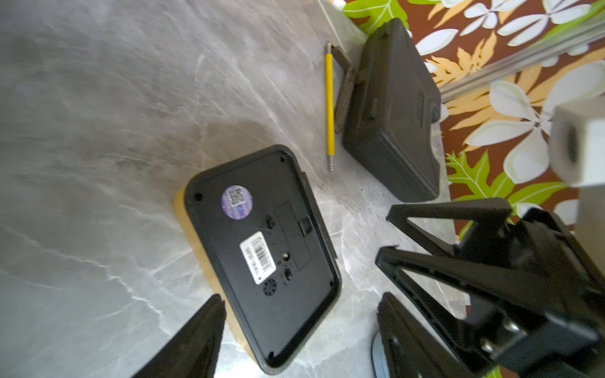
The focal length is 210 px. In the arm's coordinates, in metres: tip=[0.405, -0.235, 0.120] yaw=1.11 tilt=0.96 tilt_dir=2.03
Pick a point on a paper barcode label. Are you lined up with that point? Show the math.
Paper barcode label: at (255, 249)
Where the gripper would land if lowered vertically: (236, 284)
Error right in the picture ≈ 0.014 m
Error up in the picture ≈ 0.021 m
Picture right, in the arm's axes = (cos(yaw), sin(yaw)) = (cos(1.11), sin(1.11)) = (0.445, 0.896)
Picture up, in the arm's axes = (-sin(yaw), cos(yaw)) = (-0.896, 0.445)
Move = error right * picture right + error up * picture up = 0.014 * (0.445, 0.896) + 0.021 * (-0.896, 0.445) = (-0.013, 0.022) m
New position = tip + move = (0.405, -0.235) + (-0.013, 0.022) = (0.392, -0.213) m
Length of the move = sqrt((-0.013)^2 + 0.022^2) = 0.026 m
Lined up (within 0.02 m)? 0.026 >= 0.02, so no
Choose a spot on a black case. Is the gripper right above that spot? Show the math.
Black case: at (395, 101)
Where the gripper would land if lowered vertically: (236, 284)
Error right in the picture ≈ 0.196 m
Error up in the picture ≈ 0.200 m
Picture right, in the arm's axes = (cos(yaw), sin(yaw)) = (cos(1.11), sin(1.11)) = (0.445, 0.896)
Picture up, in the arm's axes = (-sin(yaw), cos(yaw)) = (-0.896, 0.445)
Move = error right * picture right + error up * picture up = 0.196 * (0.445, 0.896) + 0.200 * (-0.896, 0.445) = (-0.092, 0.265) m
New position = tip + move = (0.405, -0.235) + (-0.092, 0.265) = (0.313, 0.030) m
Length of the move = sqrt((-0.092)^2 + 0.265^2) = 0.281 m
Lined up (within 0.02 m)? 0.281 >= 0.02, so no
